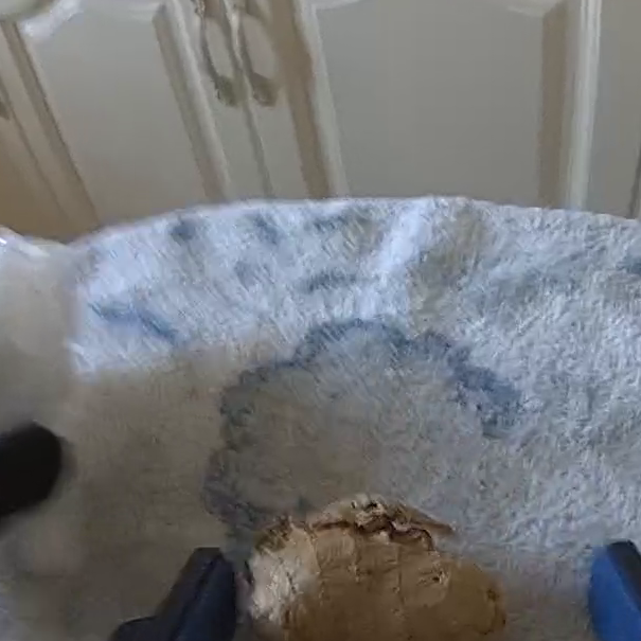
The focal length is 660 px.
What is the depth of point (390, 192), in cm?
66.4
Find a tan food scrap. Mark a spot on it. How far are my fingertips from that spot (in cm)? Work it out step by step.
Where the fingertips would meet: pixel (411, 568), depth ~ 12.9 cm
Tan food scrap: pixel (355, 587), depth ~ 10.2 cm
Forward = object depth - fingertip depth = 10.2 - 12.9 = -2.7 cm
Right of the fingertips ~ -0.9 cm
Down from the fingertips ~ -0.4 cm
Total distance = sqrt(forward**2 + right**2 + down**2) = sqrt((-2.7)**2 + (-0.9)**2 + (-0.4)**2) = 2.9 cm
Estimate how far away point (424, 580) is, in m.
0.11
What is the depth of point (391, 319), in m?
0.17
